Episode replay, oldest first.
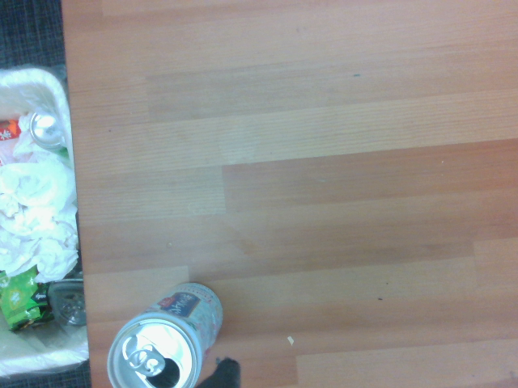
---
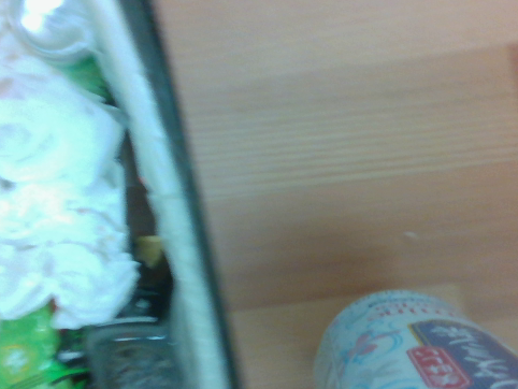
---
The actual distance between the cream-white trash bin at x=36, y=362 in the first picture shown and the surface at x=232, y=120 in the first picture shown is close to 341 millimetres.
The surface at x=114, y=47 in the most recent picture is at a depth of 337 millimetres.
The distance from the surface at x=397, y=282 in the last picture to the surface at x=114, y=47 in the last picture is 186 millimetres.
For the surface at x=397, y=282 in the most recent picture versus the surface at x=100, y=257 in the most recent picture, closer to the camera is the surface at x=397, y=282 in the most recent picture.
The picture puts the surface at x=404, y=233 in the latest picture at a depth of 261 millimetres.
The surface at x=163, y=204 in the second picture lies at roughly 329 millimetres from the camera.
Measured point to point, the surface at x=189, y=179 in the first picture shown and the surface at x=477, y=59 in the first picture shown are 283 millimetres apart.
